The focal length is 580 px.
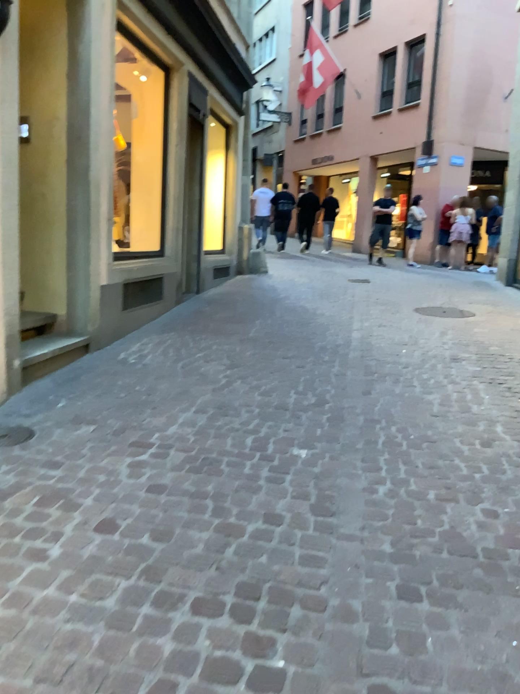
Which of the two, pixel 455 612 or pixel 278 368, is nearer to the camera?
pixel 455 612

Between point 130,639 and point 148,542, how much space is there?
48cm

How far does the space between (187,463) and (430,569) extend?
122cm

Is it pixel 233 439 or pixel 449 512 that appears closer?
pixel 449 512

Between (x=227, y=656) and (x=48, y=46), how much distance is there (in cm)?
424

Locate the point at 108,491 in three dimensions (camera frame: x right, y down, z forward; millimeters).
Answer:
(-643, 646, 2463)

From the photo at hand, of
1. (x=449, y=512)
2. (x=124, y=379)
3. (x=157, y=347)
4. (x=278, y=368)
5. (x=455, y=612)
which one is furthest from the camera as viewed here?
(x=157, y=347)

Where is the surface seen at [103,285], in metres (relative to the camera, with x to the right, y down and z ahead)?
(-1.25, -0.44, 4.62)

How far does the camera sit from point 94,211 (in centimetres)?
441

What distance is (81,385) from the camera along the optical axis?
3766 mm

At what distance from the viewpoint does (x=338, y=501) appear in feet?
8.09

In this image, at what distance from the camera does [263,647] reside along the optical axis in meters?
1.63

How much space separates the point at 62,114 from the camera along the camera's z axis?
429 centimetres

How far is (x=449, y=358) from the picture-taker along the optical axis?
4.93 m

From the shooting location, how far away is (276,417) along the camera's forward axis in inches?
134

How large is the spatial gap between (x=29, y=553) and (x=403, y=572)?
1.30m

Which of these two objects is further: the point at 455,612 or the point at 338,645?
the point at 455,612

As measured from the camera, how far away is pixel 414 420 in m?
3.44

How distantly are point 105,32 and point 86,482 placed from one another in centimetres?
334

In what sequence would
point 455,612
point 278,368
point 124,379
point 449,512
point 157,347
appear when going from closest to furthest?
1. point 455,612
2. point 449,512
3. point 124,379
4. point 278,368
5. point 157,347

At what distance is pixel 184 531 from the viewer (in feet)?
7.15

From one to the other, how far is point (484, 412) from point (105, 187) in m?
3.20

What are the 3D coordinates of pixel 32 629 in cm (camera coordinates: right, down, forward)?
(-65, 83, 166)
